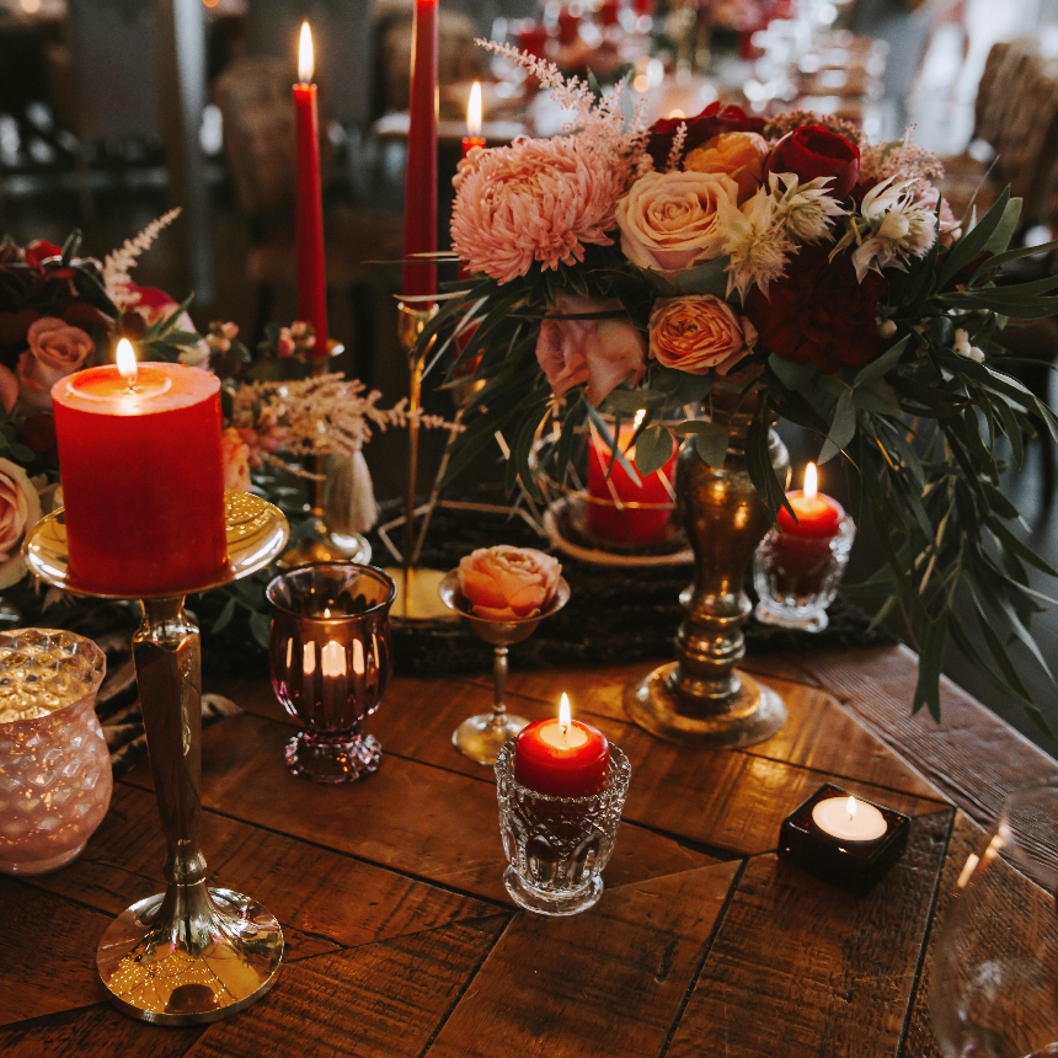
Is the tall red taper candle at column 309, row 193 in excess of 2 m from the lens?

No

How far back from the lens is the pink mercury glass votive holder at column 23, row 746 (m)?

0.803

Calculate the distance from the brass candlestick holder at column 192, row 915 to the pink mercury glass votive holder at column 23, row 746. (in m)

0.115

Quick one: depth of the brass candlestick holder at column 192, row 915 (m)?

0.780

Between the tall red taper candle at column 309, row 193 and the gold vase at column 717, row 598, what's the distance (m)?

0.333

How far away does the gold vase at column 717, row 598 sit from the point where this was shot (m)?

0.972

